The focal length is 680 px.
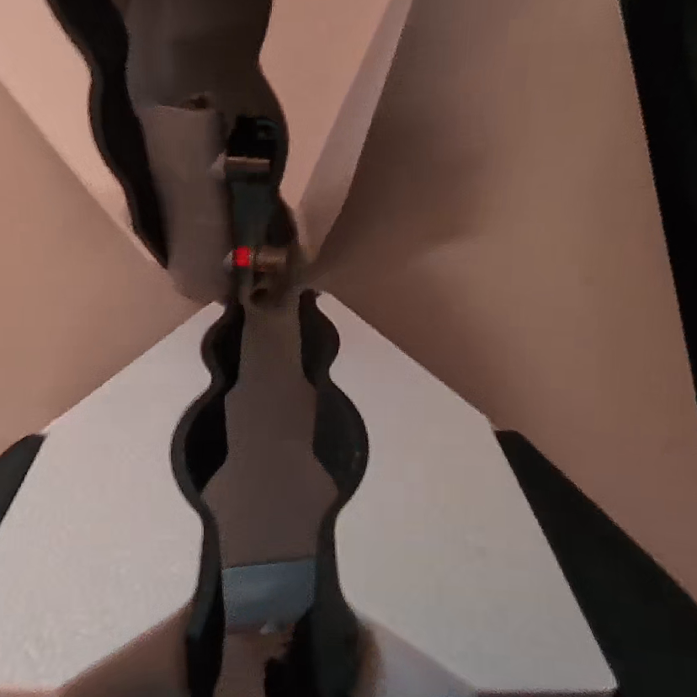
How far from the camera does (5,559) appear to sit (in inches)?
2.79

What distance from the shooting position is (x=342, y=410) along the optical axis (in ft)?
0.33

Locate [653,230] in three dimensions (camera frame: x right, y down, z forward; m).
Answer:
(0.074, -0.029, 0.180)

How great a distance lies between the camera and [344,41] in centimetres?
10.2

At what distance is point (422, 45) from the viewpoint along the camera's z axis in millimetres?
162

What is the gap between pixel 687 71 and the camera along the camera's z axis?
0.17m

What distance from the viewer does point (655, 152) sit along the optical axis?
0.624ft

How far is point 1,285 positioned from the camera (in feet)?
0.47

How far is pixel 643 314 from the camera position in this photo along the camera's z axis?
18.2 centimetres

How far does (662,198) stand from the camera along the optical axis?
19.2 cm
